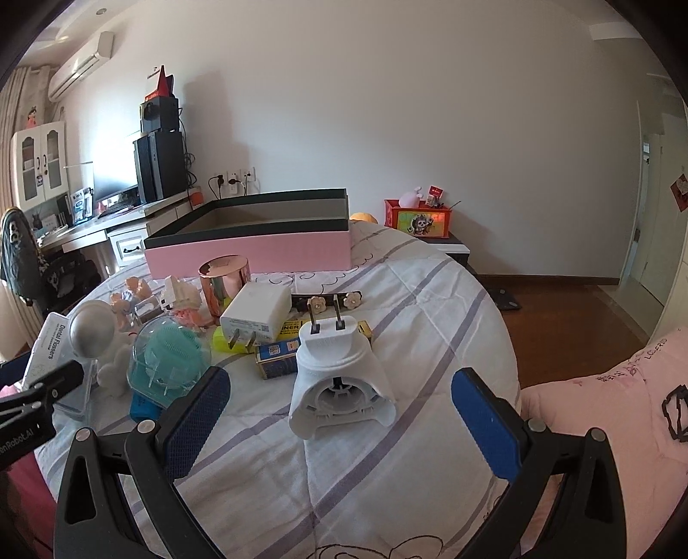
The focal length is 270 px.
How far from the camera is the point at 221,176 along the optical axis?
131.7cm

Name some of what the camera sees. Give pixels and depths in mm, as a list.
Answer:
- white plug adapter (340, 379): 127 mm

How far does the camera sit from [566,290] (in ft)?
5.30

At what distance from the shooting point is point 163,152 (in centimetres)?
98.1

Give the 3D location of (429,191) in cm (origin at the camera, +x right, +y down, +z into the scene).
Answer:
(51.9, -58.7, 137.5)

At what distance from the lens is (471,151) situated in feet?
4.08

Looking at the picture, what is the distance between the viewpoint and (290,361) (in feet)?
0.54

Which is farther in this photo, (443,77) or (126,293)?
(443,77)

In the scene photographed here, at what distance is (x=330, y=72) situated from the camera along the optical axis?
1.04m

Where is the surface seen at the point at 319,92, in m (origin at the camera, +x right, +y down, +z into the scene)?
(-0.102, -1.070, 1.104)

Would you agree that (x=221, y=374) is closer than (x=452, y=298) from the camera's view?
Yes

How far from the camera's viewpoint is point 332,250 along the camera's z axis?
11.36 inches

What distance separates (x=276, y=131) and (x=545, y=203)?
1.80m

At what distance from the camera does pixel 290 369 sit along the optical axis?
167 mm

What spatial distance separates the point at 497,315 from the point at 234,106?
5.146ft

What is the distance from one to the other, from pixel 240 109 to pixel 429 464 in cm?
161.7

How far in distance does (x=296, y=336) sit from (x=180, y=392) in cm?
9.0

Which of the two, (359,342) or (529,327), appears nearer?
(359,342)
